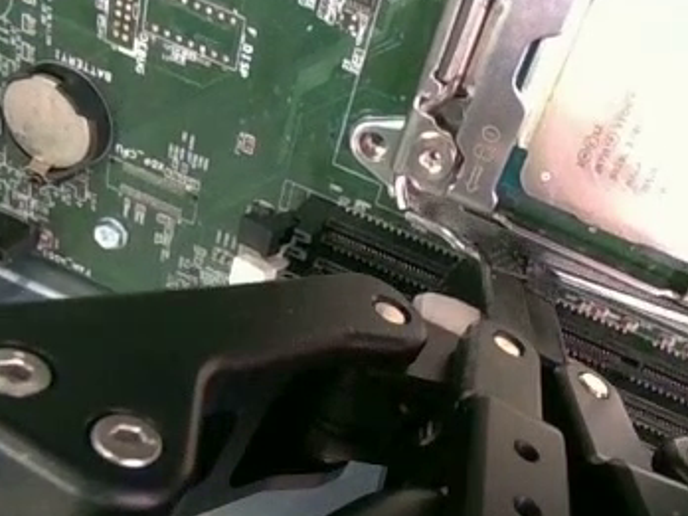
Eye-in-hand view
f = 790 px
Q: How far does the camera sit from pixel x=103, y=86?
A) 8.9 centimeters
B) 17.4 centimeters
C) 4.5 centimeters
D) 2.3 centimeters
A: B
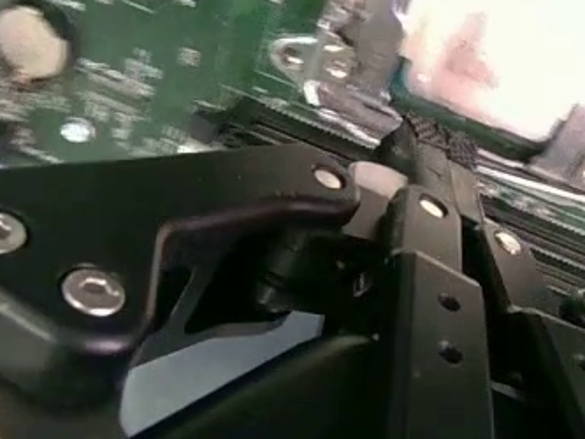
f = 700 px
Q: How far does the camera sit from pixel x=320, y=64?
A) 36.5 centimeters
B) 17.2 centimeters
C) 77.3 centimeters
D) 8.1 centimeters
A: B
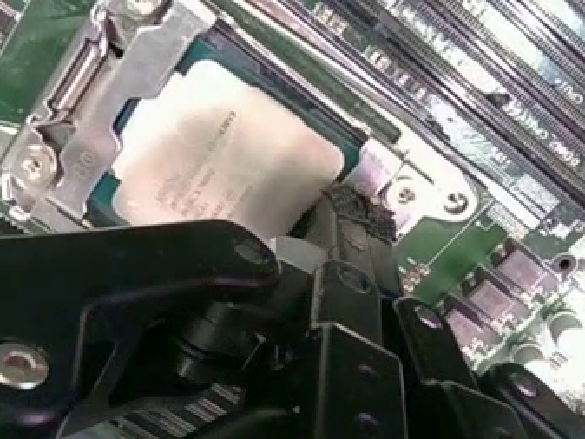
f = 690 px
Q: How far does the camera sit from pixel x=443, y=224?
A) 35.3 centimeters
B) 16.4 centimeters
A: B
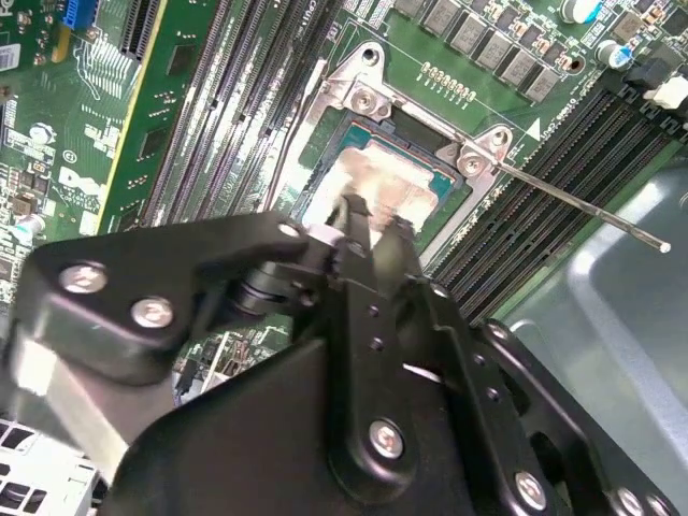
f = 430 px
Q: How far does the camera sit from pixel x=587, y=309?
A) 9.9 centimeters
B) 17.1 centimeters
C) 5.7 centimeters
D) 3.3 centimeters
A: B
